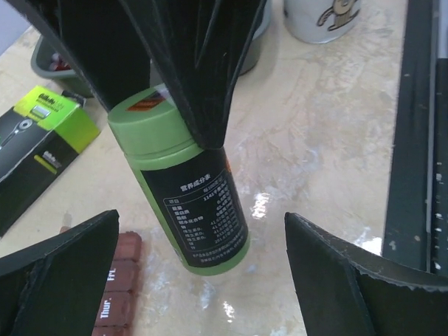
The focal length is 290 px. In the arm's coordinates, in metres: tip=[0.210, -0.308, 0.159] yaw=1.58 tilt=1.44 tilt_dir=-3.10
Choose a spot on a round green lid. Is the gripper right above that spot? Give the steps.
Round green lid: pixel (147, 123)
Spot straight below the gripper: (200, 223)
Offset right in the image ≈ -0.009 m
Offset up in the image ≈ 0.021 m
Image right, in the arm's axes = (cos(yaw), sin(yaw)) = (cos(1.58), sin(1.58)) = (-0.009, 1.000)
Image up, in the arm's axes = (-sin(yaw), cos(yaw)) = (-1.000, -0.009)
Move = offset right × image right + offset up × image up = -0.009 × (-0.009, 1.000) + 0.021 × (-1.000, -0.009) = (-0.021, -0.009) m
Goal = tip + move = (0.210, -0.308) + (-0.021, -0.009) = (0.189, -0.317) m
Length of the move = √((-0.021)² + (-0.009)²) = 0.023 m
Lined up (within 0.02 m)? 0.023 ≥ 0.02, so no
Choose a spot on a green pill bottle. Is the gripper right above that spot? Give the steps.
Green pill bottle: pixel (184, 179)
Spot straight below the gripper: (200, 223)
Offset right in the image ≈ 0.000 m
Offset up in the image ≈ 0.010 m
Image right, in the arm's axes = (cos(yaw), sin(yaw)) = (cos(1.58), sin(1.58)) = (-0.009, 1.000)
Image up, in the arm's axes = (-sin(yaw), cos(yaw)) = (-1.000, -0.009)
Move = offset right × image right + offset up × image up = 0.000 × (-0.009, 1.000) + 0.010 × (-1.000, -0.009) = (-0.010, 0.000) m
Goal = tip + move = (0.210, -0.308) + (-0.010, 0.000) = (0.200, -0.308) m
Length of the move = √((-0.010)² + 0.000²) = 0.010 m
Lined up (within 0.02 m)? 0.010 < 0.02, so yes
